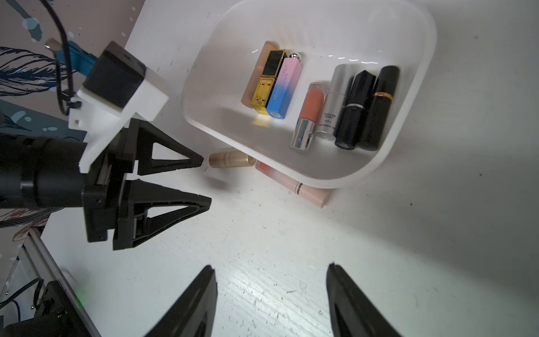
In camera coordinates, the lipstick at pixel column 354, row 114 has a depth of 19.4 cm.
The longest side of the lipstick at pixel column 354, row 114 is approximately 7.9 cm.
